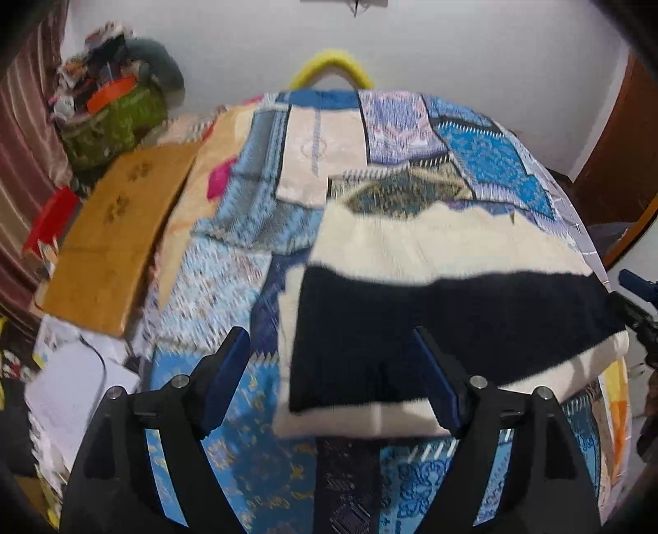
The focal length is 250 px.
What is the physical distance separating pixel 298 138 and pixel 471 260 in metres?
0.410

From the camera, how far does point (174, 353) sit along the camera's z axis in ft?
0.729

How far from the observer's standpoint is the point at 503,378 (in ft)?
0.495

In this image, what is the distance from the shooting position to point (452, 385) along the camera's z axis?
0.070 m

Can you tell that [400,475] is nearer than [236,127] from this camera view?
Yes

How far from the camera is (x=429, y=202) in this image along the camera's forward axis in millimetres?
349

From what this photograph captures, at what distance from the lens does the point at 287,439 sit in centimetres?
17.3

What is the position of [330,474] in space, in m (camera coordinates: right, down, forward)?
(0.000, 0.164, 0.148)

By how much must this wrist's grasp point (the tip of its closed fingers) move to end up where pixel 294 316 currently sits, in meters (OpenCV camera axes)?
(-0.028, 0.006, 0.065)

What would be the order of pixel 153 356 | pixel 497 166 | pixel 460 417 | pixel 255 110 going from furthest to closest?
pixel 255 110 > pixel 497 166 > pixel 153 356 > pixel 460 417

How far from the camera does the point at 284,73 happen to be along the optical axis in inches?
41.02

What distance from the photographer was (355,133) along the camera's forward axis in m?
0.481

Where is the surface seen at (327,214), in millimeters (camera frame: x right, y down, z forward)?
(-1, -47, 233)

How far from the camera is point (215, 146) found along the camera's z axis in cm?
46.7

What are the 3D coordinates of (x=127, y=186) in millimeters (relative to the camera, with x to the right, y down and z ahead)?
(-495, -193, 450)

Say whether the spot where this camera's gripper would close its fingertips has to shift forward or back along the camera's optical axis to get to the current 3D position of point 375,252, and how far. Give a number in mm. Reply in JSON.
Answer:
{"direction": "forward", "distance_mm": 96}

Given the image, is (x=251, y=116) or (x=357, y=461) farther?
(x=251, y=116)

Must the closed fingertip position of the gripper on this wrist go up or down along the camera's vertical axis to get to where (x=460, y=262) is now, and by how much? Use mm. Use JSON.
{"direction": "up", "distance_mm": 37}

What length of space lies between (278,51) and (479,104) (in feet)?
3.942

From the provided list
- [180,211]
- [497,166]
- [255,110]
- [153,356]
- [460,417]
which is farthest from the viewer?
[255,110]

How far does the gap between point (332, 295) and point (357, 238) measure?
6.5cm

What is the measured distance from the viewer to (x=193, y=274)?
10.47 inches

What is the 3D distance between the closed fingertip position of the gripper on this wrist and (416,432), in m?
0.105

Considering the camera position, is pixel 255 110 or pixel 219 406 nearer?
pixel 219 406

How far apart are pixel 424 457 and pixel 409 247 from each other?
0.194 meters

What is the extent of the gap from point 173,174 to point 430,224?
21.05 inches

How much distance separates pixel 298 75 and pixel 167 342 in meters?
1.361
